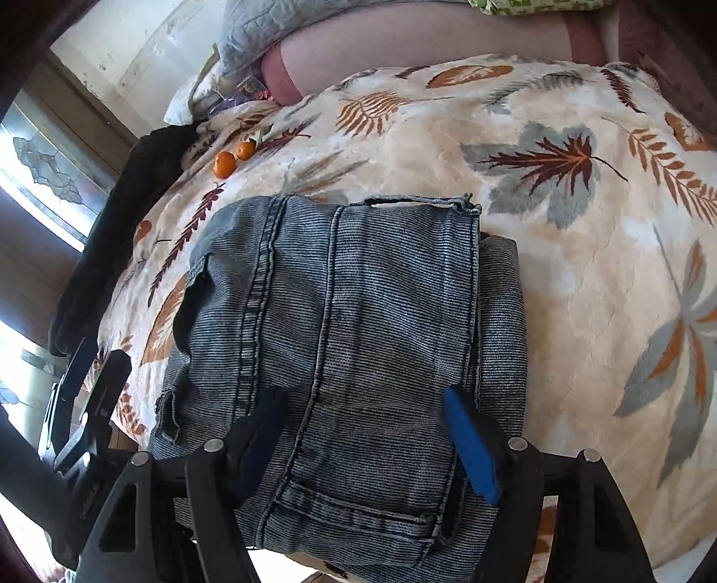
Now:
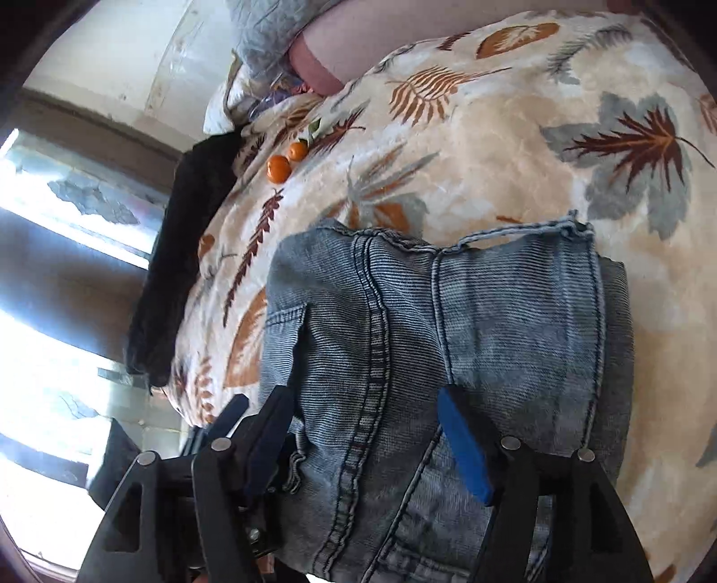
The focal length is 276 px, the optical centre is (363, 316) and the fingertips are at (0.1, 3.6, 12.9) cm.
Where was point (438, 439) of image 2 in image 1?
[322, 376]
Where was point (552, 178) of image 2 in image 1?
[462, 181]
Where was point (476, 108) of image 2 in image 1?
[408, 125]
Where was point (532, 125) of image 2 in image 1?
[455, 142]
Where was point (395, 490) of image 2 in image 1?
[287, 427]
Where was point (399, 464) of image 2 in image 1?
[288, 399]
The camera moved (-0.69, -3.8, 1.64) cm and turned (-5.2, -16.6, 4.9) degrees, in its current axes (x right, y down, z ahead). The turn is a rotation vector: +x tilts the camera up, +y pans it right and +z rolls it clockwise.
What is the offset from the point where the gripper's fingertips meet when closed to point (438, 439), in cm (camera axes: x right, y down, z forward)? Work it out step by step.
Same point in image 1: (322, 376)
Lens distortion: too large to triangulate
Depth ≈ 11.1 cm
Right of the camera ≈ 3.4 cm
Down from the camera ≈ 5.5 cm
From the fingertips = (right, down, depth) − fingertips = (3.4, 5.5, 11.1) − (0.1, 3.6, 12.9) = (3.3, 1.9, -1.8) cm
Between the fingers? maybe
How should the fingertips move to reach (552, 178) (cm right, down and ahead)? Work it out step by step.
Same point in image 1: (462, 181)
Lens distortion: too large to triangulate
Depth ≈ 12.8 cm
Right of the camera ≈ 12.1 cm
Down from the camera ≈ -8.8 cm
From the fingertips = (right, down, depth) − fingertips = (12.1, -8.8, 12.8) − (0.1, 3.6, 12.9) = (12.0, -12.4, -0.1) cm
Between the fingers? no
